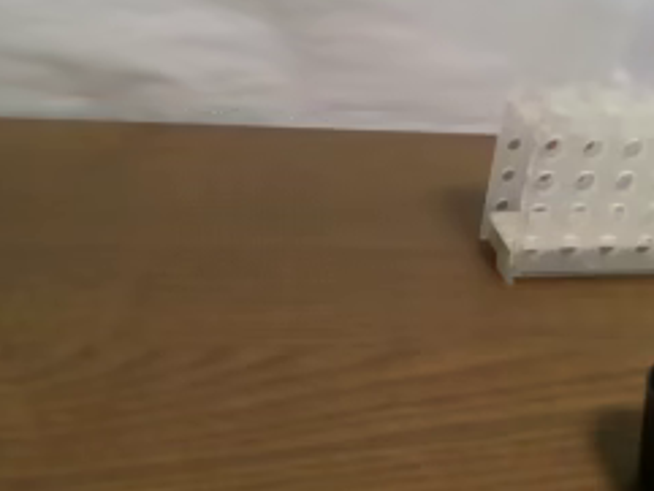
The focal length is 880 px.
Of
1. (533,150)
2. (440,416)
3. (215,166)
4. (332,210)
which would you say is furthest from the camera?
(215,166)

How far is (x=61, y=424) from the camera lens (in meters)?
0.36

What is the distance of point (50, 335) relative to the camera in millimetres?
408

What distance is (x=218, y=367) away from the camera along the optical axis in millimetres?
398

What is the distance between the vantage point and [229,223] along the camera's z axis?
51.0 cm

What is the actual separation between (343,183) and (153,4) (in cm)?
17.7

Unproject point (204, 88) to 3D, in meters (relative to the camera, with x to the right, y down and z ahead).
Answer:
(-0.086, -0.111, 0.621)

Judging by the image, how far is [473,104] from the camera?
644 mm

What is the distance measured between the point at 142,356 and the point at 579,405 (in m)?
0.20

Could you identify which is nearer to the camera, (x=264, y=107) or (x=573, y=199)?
(x=573, y=199)

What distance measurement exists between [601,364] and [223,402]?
0.18 m

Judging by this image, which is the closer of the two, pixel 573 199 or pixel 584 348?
pixel 584 348

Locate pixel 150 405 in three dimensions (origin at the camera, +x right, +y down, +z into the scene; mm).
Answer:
(-75, 68, 373)

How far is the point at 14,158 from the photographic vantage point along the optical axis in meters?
0.56

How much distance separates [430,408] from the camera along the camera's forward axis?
0.39 m

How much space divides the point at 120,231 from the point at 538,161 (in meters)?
0.23

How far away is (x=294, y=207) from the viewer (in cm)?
53.2

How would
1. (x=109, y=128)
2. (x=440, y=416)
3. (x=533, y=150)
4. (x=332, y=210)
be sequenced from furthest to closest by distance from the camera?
1. (x=109, y=128)
2. (x=332, y=210)
3. (x=533, y=150)
4. (x=440, y=416)

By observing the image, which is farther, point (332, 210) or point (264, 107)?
point (264, 107)

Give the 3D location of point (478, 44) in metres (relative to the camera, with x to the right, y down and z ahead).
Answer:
(0.107, -0.142, 0.619)

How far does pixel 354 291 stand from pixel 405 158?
0.570 feet

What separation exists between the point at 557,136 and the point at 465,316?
0.333ft

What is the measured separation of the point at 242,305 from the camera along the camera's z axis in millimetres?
442
